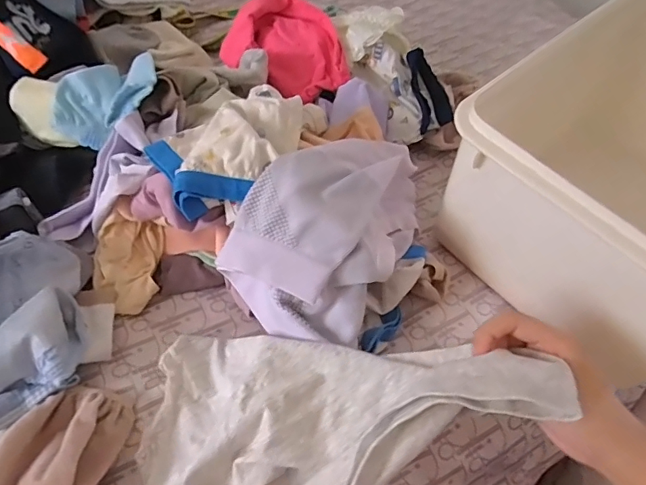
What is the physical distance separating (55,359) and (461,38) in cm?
69.5

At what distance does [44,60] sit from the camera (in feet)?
1.723

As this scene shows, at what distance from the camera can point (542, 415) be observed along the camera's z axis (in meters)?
0.296

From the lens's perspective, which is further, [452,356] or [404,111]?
[404,111]

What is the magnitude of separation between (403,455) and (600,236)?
0.663ft

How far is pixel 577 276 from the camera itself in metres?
0.376

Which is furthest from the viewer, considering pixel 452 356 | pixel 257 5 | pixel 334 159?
pixel 257 5

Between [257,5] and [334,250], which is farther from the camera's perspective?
[257,5]

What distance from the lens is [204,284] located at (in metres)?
0.484

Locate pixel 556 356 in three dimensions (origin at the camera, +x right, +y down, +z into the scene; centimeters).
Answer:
(16.6, 8.1, 33.4)

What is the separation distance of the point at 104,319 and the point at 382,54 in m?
0.454

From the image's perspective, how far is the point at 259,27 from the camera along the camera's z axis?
615mm

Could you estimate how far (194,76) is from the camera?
0.517 m

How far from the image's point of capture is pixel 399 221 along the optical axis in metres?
0.471

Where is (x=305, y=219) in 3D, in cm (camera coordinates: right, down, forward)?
(-1.5, -1.9, 39.6)

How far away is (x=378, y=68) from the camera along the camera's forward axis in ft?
2.019

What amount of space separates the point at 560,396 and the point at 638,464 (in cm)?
7.7

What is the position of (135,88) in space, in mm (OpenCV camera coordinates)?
(-187, -154, 470)

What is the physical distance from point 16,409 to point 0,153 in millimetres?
272

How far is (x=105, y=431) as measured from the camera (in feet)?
1.257

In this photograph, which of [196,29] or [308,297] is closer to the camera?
[308,297]

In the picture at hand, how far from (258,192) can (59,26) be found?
0.350 meters

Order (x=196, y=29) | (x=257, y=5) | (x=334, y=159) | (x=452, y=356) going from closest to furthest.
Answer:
(x=452, y=356)
(x=334, y=159)
(x=257, y=5)
(x=196, y=29)
